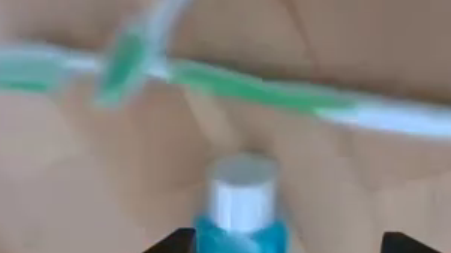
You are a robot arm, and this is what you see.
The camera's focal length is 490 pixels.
Q1. After a vertical flip (top swapped with bottom), which half of the image would the toothbrush at pixel <26, 66> be in, left or right?
A1. left

Q2. Held up as a printed transparency and seen from its reverse side, which side of the toothbrush at pixel <26, 66> would the white cap at pixel <243, 175> be on, left or right?
A2. left

